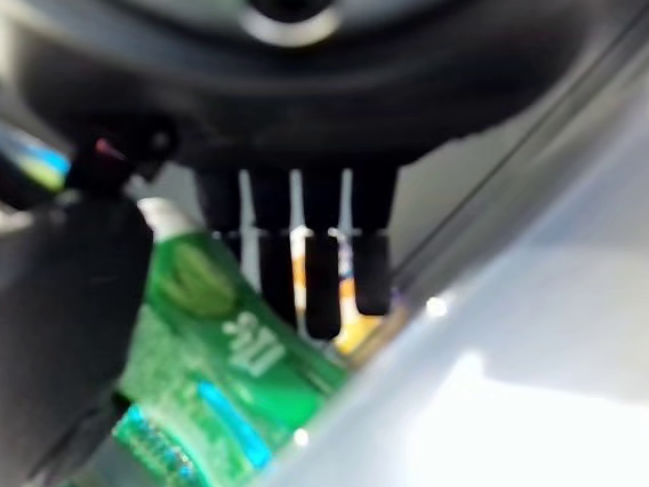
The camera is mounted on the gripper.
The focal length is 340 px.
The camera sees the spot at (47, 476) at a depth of 7.2 centimeters.
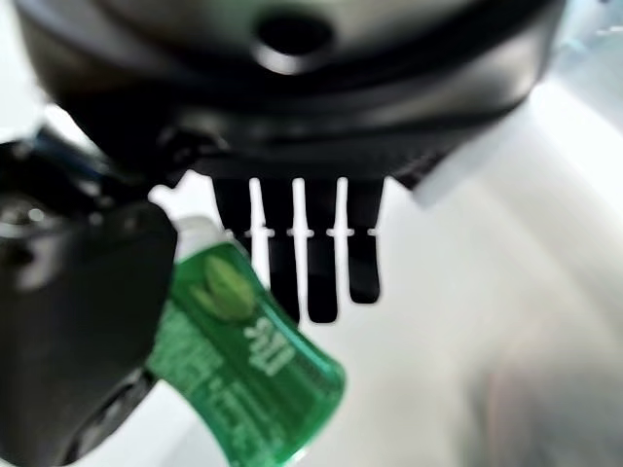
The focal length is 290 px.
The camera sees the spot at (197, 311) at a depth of 9.3 centimeters.
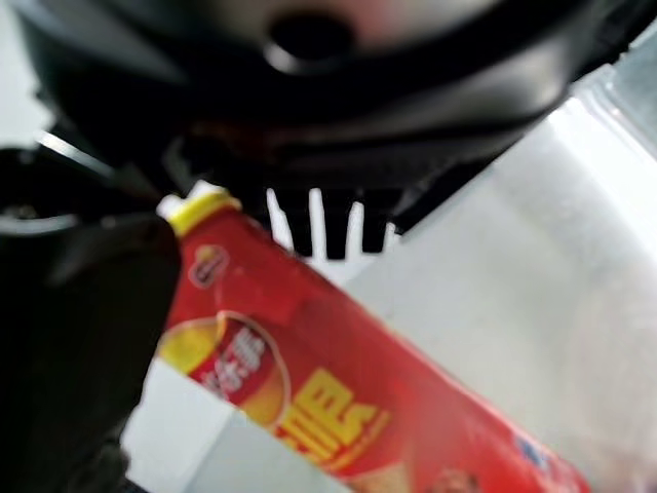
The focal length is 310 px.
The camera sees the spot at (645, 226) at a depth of 20.1 centimeters.
